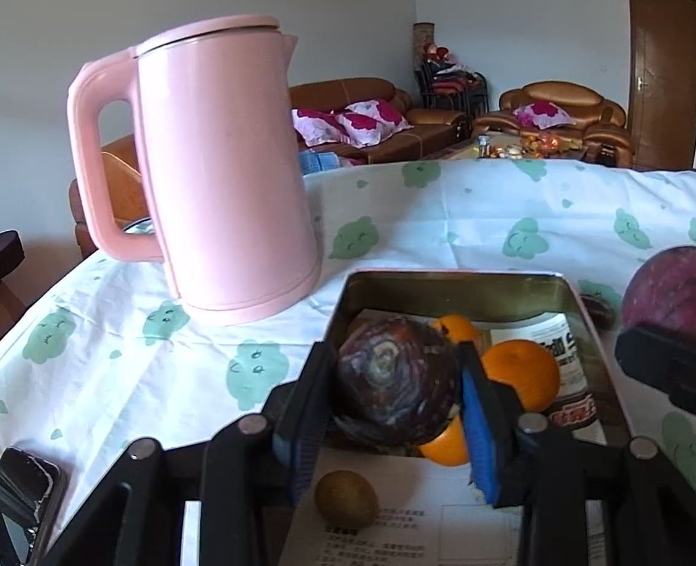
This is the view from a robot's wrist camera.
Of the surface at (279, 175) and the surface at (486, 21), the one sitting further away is the surface at (486, 21).
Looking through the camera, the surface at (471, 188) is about 15.4 inches away.
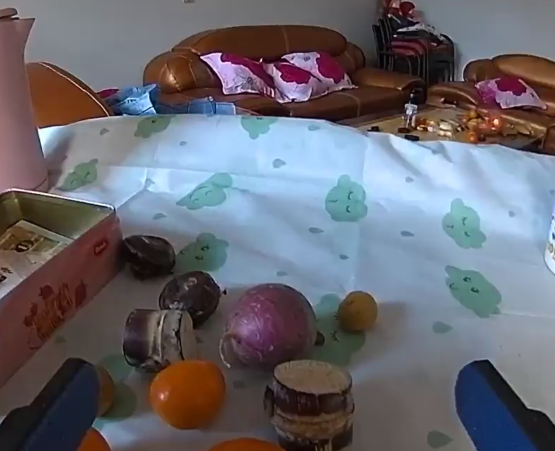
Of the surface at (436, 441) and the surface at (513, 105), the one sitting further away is the surface at (513, 105).
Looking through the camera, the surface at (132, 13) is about 97.7 inches away.
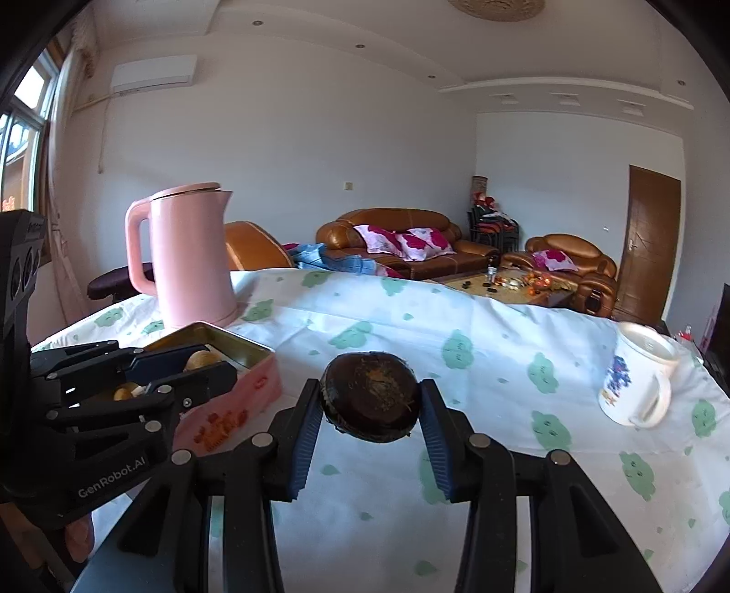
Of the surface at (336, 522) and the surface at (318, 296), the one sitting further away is the surface at (318, 296).
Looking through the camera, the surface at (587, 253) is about 105.7 inches away.
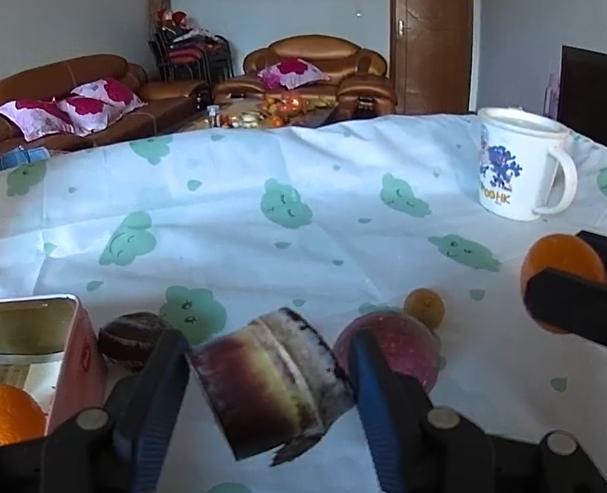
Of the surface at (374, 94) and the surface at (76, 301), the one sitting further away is the surface at (374, 94).
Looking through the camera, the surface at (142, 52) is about 148.9 inches away.
